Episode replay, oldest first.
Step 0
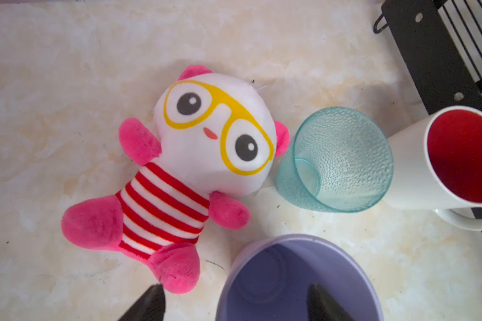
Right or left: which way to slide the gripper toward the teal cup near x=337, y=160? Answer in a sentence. For alignment with the teal cup near x=337, y=160, the direction of travel is right.
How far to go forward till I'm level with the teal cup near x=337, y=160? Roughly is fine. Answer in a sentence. The approach-axis offset between the TCP and the teal cup near x=337, y=160 is 14 centimetres.
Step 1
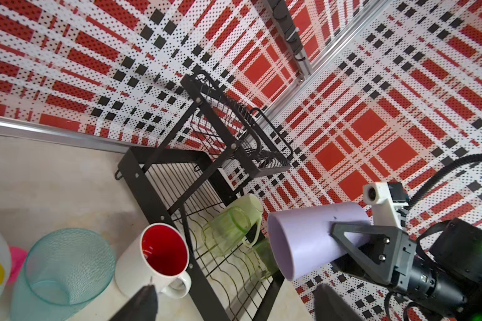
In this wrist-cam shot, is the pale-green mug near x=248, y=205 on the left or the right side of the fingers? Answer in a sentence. In this image, the pale-green mug near x=248, y=205 sits on the gripper's right.
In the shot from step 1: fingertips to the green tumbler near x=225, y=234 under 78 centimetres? Yes.
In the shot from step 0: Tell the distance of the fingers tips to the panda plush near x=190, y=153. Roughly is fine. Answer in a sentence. The distance separating the panda plush near x=190, y=153 from the fingertips is 11 centimetres.
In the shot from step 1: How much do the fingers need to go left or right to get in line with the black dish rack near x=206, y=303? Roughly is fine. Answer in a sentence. I need to move sideways to line up with the black dish rack near x=206, y=303, and the move is 5 centimetres to the left.
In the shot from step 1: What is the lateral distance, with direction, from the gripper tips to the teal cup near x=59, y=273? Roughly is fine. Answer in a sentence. Taken left-right from the claw, the teal cup near x=59, y=273 is located 22 centimetres to the left.
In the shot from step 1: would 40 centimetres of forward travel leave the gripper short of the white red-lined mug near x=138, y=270 No.
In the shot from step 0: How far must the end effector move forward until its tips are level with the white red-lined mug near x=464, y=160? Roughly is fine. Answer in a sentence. The along-axis distance from the fingertips to the white red-lined mug near x=464, y=160 works out to 14 centimetres.
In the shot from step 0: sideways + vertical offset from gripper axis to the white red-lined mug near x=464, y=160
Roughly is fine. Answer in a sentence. To center the white red-lined mug near x=464, y=160 on the tool axis, the gripper moves 24 centimetres to the right and 0 centimetres up.
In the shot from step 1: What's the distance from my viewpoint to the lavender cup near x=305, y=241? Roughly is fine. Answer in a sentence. The lavender cup near x=305, y=241 lies at roughly 26 centimetres from the camera.
